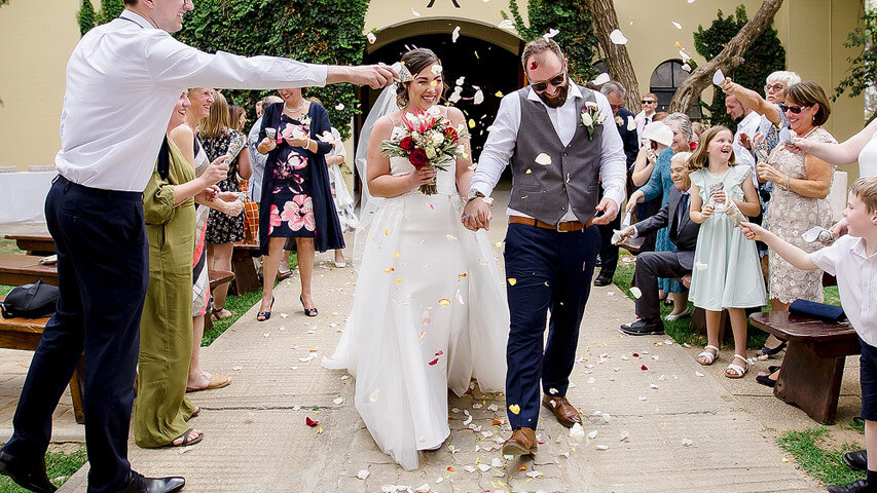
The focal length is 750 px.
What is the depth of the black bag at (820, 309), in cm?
478.1
